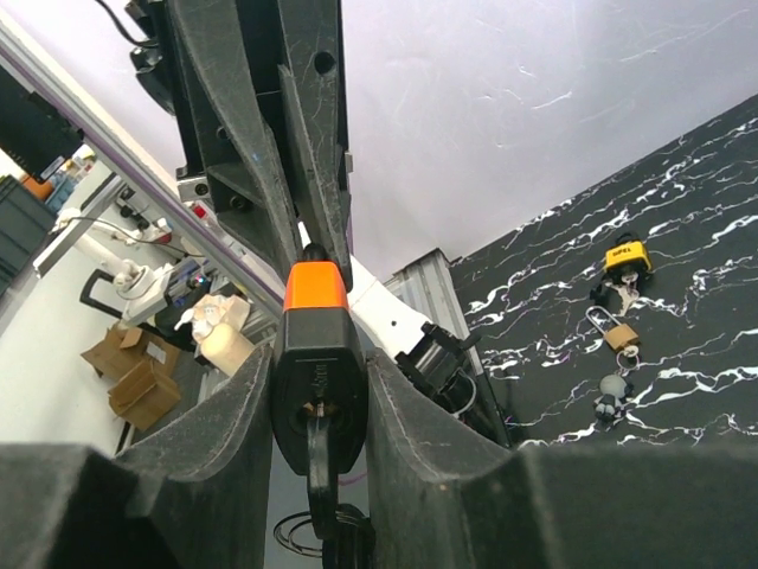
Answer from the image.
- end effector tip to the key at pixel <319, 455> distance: 4.2 centimetres
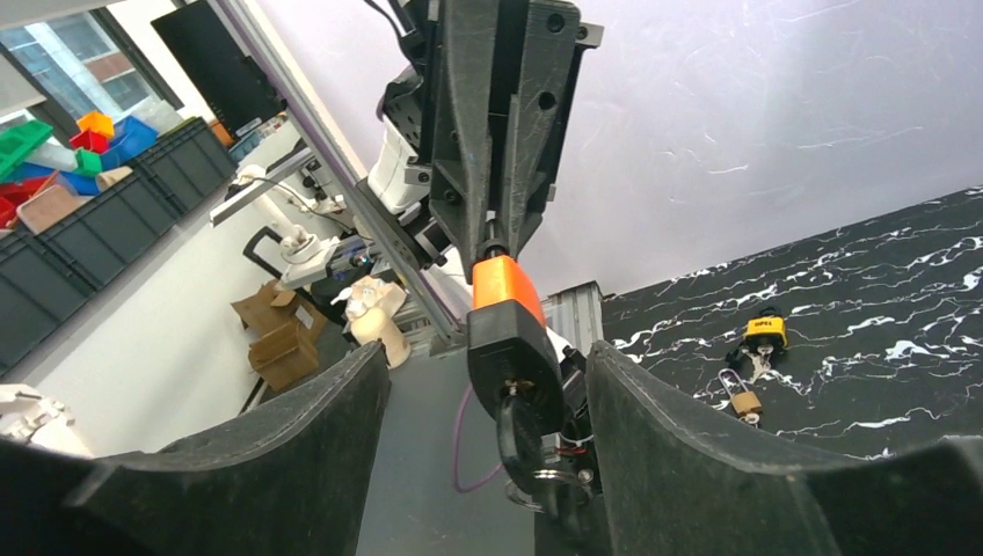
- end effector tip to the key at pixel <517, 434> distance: 3.5 centimetres
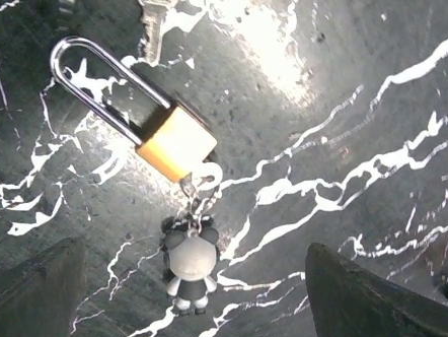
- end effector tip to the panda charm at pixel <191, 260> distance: 8.5 centimetres
